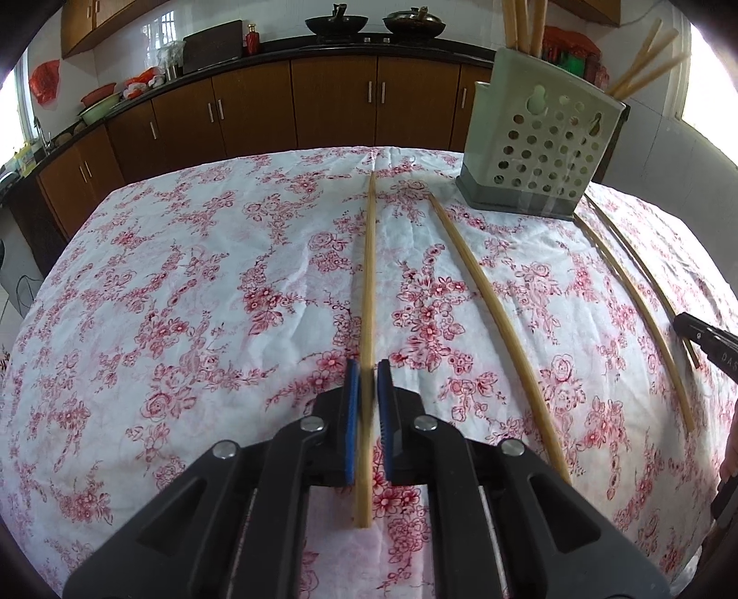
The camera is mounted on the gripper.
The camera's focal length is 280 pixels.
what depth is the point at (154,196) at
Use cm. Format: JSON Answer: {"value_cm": 25.1}
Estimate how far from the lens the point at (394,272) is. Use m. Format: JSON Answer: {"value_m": 0.175}
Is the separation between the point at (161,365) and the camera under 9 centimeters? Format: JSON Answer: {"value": false}
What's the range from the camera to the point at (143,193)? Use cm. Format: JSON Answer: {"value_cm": 26.0}
